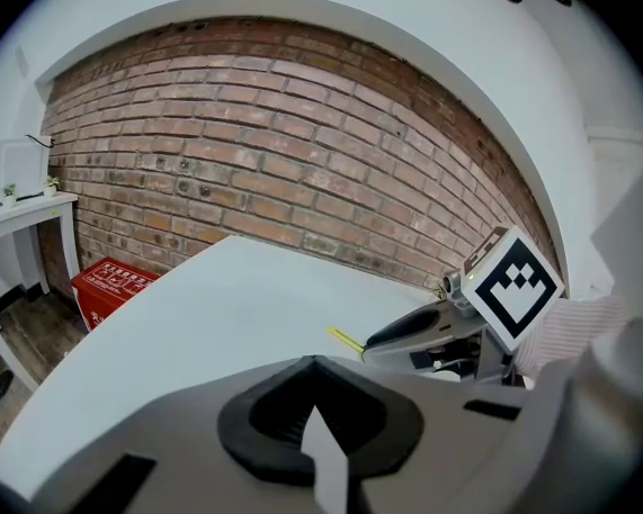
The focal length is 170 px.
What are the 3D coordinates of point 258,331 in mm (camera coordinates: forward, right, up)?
(176, -72, -85)

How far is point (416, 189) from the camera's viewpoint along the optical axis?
19.05 inches

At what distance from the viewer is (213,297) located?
0.641 feet

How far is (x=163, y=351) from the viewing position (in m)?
0.10

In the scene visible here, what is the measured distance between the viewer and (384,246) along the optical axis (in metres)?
0.53

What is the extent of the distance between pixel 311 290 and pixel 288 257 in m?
0.15

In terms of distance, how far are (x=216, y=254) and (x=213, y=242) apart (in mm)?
183

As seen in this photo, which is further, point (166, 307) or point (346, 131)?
point (346, 131)

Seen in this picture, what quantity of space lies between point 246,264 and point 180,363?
0.750 ft

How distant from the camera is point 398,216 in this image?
504mm

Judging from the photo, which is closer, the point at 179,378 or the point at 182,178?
the point at 179,378

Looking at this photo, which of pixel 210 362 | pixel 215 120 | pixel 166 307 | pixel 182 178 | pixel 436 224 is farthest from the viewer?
pixel 436 224

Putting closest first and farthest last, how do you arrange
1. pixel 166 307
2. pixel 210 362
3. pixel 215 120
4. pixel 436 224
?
1. pixel 210 362
2. pixel 166 307
3. pixel 215 120
4. pixel 436 224

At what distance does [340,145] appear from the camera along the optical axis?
0.42m

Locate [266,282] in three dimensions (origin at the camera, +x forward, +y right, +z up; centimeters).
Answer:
(28.2, -9.6, -4.5)

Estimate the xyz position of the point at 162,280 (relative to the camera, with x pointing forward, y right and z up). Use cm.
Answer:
(17.6, -21.6, -2.9)

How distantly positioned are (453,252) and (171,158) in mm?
1002

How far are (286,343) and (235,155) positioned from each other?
1.542ft

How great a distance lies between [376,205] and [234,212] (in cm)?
40.7

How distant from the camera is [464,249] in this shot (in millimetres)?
581

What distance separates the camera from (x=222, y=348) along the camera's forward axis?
13.6cm

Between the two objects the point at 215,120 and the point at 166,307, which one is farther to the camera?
the point at 215,120

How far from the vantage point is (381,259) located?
54.2cm
